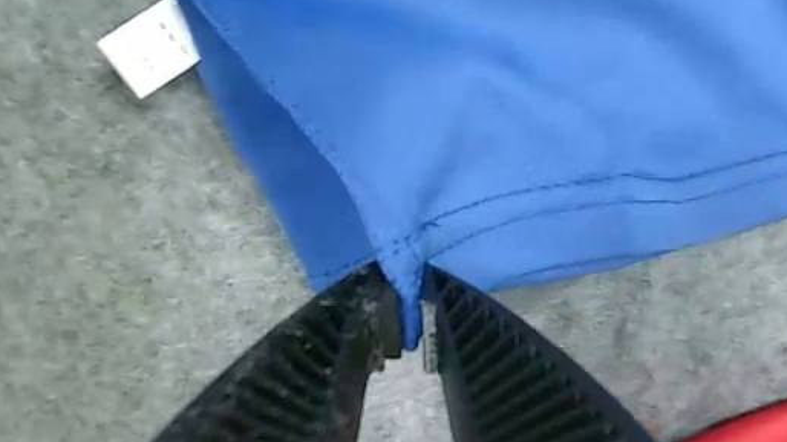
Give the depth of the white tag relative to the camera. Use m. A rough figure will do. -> 0.14 m.
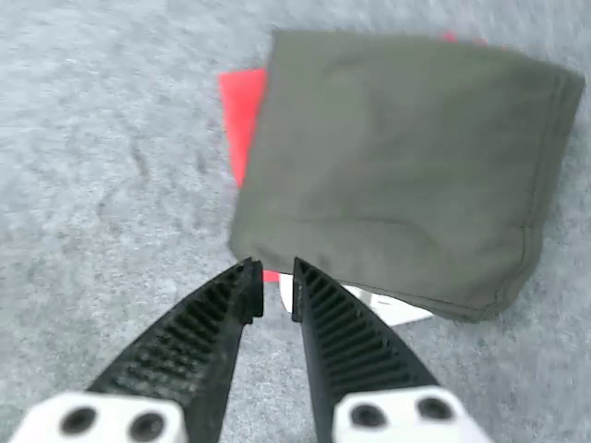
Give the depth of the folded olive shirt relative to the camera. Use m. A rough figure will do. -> 0.27 m.
